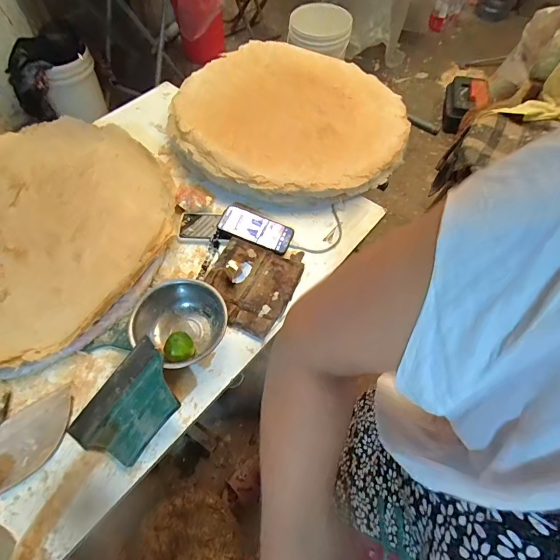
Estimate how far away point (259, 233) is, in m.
0.792
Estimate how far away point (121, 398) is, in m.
0.571
